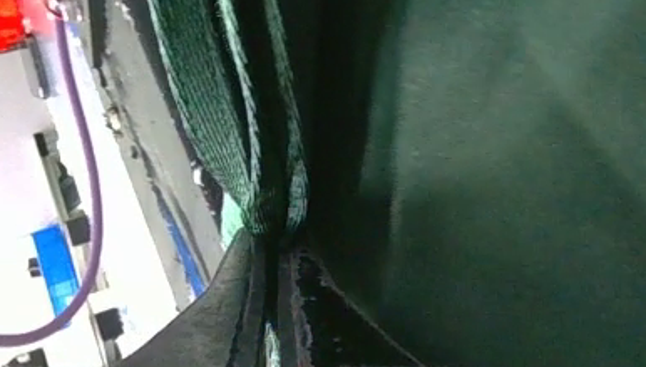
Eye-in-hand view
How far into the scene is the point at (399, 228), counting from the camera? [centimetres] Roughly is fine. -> Roughly 13 centimetres from the viewpoint.
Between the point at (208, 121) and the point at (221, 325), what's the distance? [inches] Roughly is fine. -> I get 2 inches.
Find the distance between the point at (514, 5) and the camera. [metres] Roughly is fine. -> That's 0.09 metres.
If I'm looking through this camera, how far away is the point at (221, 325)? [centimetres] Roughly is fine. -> Roughly 9 centimetres from the viewpoint.
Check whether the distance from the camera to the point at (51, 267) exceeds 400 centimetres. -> no
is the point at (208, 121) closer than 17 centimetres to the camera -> yes
